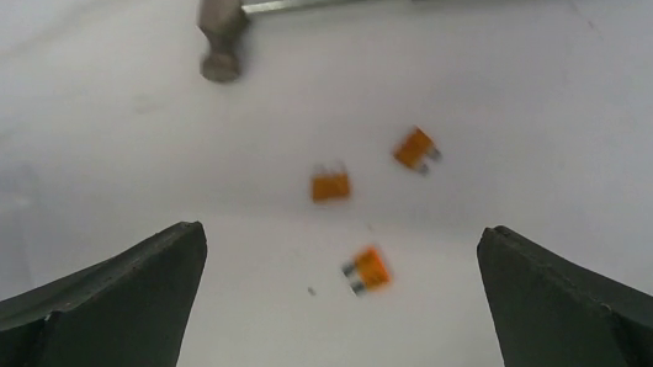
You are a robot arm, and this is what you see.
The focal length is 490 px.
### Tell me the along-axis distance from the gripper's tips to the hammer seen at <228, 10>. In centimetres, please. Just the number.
14.4

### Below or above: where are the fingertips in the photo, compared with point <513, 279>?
Above.

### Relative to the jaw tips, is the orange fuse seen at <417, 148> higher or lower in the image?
Higher.

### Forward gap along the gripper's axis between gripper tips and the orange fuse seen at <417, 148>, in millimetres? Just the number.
83

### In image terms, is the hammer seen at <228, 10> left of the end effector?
Yep.

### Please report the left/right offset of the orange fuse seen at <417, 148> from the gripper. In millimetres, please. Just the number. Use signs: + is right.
38

